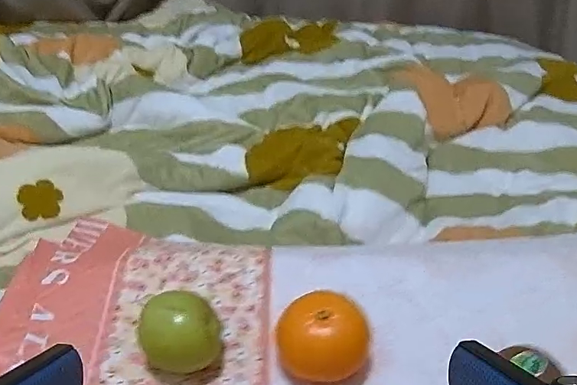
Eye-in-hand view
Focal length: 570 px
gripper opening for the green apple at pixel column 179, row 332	0.05m.
